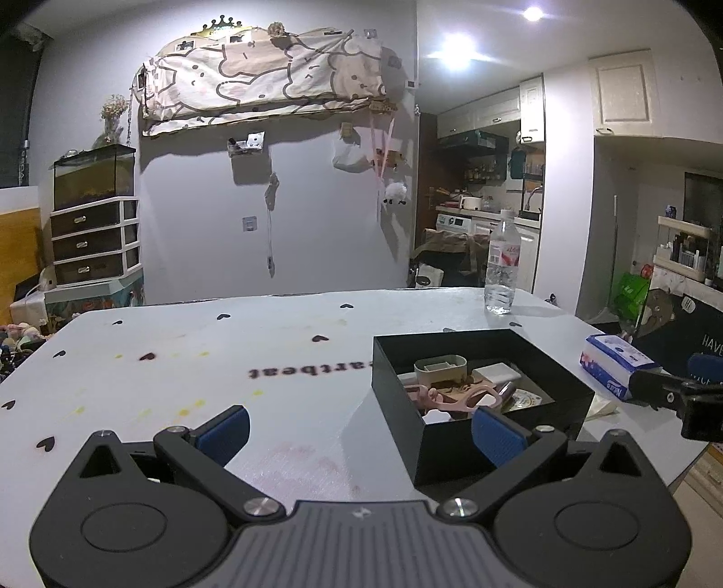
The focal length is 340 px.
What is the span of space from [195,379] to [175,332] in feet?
0.64

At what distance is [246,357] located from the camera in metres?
0.49

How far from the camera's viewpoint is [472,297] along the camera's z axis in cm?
80.1

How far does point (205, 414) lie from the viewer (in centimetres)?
35.3

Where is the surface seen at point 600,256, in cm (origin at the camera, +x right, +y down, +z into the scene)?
(139.3, -42.9, 157.2)

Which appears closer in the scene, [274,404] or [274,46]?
[274,404]

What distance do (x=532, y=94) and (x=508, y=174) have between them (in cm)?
111.1

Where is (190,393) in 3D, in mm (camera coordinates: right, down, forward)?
(-219, 81, 390)

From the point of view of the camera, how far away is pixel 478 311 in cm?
71.0

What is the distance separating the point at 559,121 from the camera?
152.1 centimetres

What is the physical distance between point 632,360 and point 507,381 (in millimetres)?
217

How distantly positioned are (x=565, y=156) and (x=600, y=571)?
7.269 feet

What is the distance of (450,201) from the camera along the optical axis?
10.079ft

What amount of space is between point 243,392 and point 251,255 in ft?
3.25

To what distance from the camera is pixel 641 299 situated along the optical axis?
142.0 cm

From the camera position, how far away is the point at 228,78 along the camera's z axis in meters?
0.95

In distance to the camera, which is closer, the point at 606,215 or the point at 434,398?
the point at 434,398

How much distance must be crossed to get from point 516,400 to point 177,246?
1299 mm

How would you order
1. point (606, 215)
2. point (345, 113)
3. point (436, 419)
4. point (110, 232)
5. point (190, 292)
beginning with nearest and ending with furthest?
point (436, 419)
point (110, 232)
point (345, 113)
point (190, 292)
point (606, 215)

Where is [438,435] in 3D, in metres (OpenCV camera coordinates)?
(0.061, 0.082, 0.250)

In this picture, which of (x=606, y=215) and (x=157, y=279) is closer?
(x=157, y=279)

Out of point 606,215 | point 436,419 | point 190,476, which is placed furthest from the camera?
point 606,215

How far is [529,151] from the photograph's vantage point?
216.7 cm
